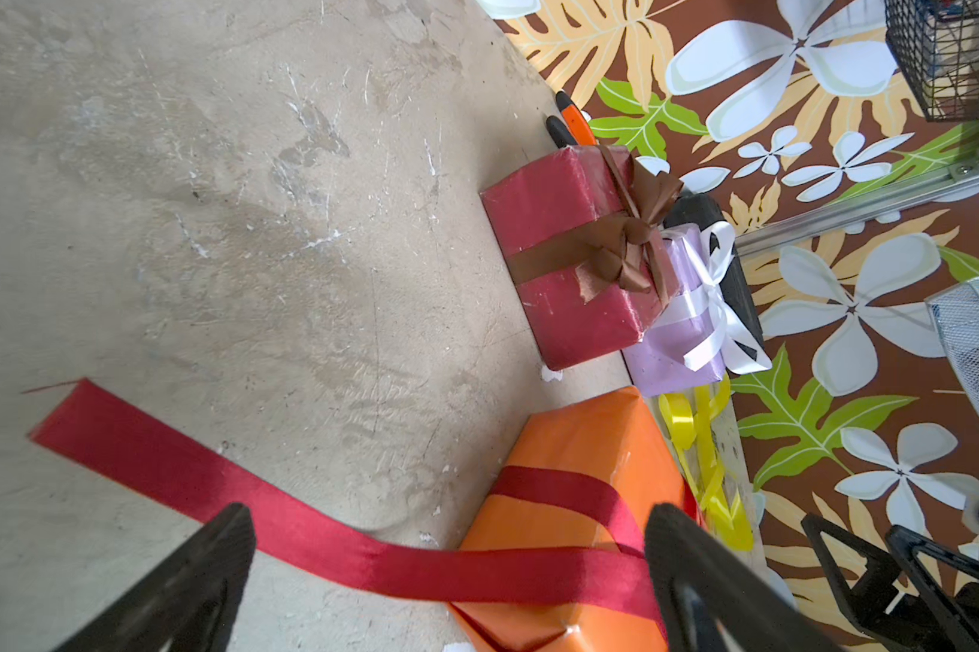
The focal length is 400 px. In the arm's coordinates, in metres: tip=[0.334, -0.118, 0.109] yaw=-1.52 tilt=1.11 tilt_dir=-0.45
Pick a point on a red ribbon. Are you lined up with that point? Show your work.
Red ribbon: pixel (97, 430)
Spot straight below the gripper: (284, 518)
Offset right in the picture ~ -0.066 m
Offset up in the picture ~ 0.024 m
Picture right, in the arm's axes = (cos(yaw), sin(yaw)) = (cos(-1.52), sin(-1.52)) = (0.051, -0.999)
Picture up, in the arm's axes = (-sin(yaw), cos(yaw)) = (0.999, 0.051)
Move = offset right * picture right + offset up * picture up = -0.066 * (0.051, -0.999) + 0.024 * (0.999, 0.051) = (0.021, 0.067) m
Goal = tip + move = (0.334, -0.118) + (0.021, 0.067) = (0.355, -0.051) m
Length of the move = sqrt(0.021**2 + 0.067**2) = 0.070 m
Lined up (within 0.02 m)? 0.070 >= 0.02, so no
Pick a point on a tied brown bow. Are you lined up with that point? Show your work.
Tied brown bow: pixel (604, 248)
Spot straight below the gripper: (284, 518)
Offset right in the picture ~ 0.141 m
Offset up in the picture ~ 0.140 m
Picture right, in the arm's axes = (cos(yaw), sin(yaw)) = (cos(-1.52), sin(-1.52)) = (0.051, -0.999)
Picture up, in the arm's axes = (-sin(yaw), cos(yaw)) = (0.999, 0.051)
Move = offset right * picture right + offset up * picture up = 0.141 * (0.051, -0.999) + 0.140 * (0.999, 0.051) = (0.147, -0.134) m
Goal = tip + move = (0.334, -0.118) + (0.147, -0.134) = (0.481, -0.252) m
Length of the move = sqrt(0.147**2 + (-0.134)**2) = 0.199 m
Lined up (within 0.02 m)? 0.199 >= 0.02, so no
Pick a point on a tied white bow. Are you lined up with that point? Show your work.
Tied white bow: pixel (692, 302)
Spot straight below the gripper: (284, 518)
Offset right in the picture ~ 0.310 m
Offset up in the picture ~ 0.159 m
Picture right, in the arm's axes = (cos(yaw), sin(yaw)) = (cos(-1.52), sin(-1.52)) = (0.051, -0.999)
Picture up, in the arm's axes = (-sin(yaw), cos(yaw)) = (0.999, 0.051)
Move = offset right * picture right + offset up * picture up = 0.310 * (0.051, -0.999) + 0.159 * (0.999, 0.051) = (0.175, -0.302) m
Goal = tip + move = (0.334, -0.118) + (0.175, -0.302) = (0.509, -0.420) m
Length of the move = sqrt(0.175**2 + (-0.302)**2) = 0.349 m
Lined up (within 0.02 m)? 0.349 >= 0.02, so no
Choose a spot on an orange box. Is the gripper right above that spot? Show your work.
Orange box: pixel (600, 437)
Spot straight below the gripper: (284, 518)
Offset right in the picture ~ 0.138 m
Offset up in the picture ~ 0.035 m
Picture right, in the arm's axes = (cos(yaw), sin(yaw)) = (cos(-1.52), sin(-1.52)) = (0.051, -0.999)
Picture up, in the arm's axes = (-sin(yaw), cos(yaw)) = (0.999, 0.051)
Move = offset right * picture right + offset up * picture up = 0.138 * (0.051, -0.999) + 0.035 * (0.999, 0.051) = (0.042, -0.136) m
Goal = tip + move = (0.334, -0.118) + (0.042, -0.136) = (0.376, -0.254) m
Length of the move = sqrt(0.042**2 + (-0.136)**2) = 0.142 m
Lined up (within 0.02 m)? 0.142 >= 0.02, so no
